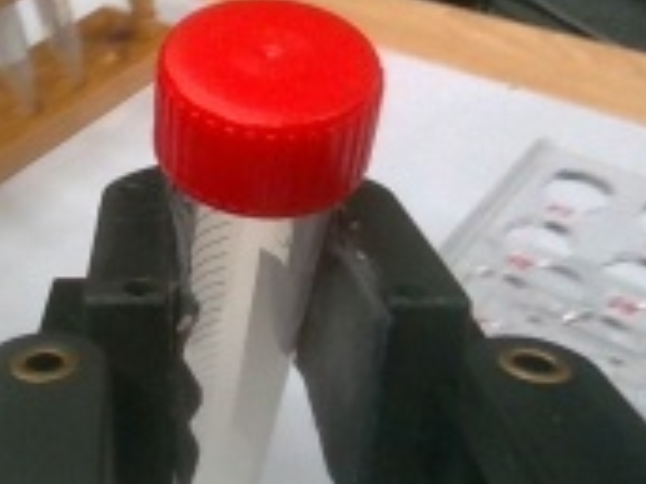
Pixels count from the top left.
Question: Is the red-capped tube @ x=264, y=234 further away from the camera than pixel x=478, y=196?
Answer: No

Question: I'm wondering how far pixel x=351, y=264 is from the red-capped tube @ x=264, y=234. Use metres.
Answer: Roughly 0.013 m

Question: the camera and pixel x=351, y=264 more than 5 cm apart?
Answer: Yes

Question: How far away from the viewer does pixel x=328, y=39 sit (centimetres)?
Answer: Roughly 6.4 cm

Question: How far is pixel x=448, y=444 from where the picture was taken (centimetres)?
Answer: Roughly 7.9 cm

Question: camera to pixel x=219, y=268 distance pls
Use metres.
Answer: Roughly 0.072 m

